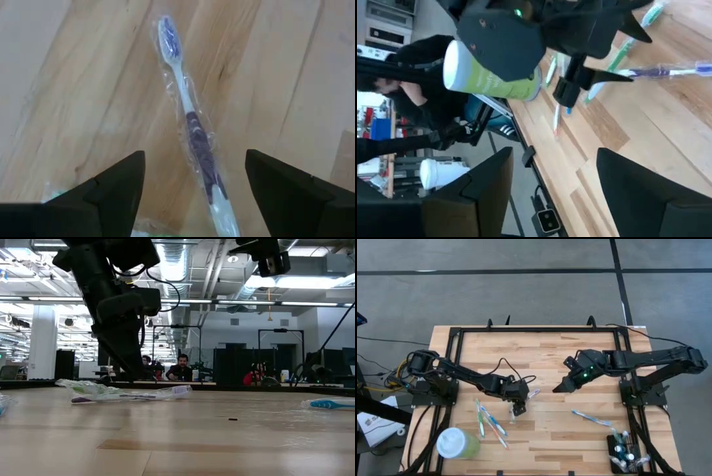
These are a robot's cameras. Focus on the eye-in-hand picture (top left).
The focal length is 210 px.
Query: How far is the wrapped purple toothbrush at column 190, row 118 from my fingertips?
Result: It's 4.4 cm.
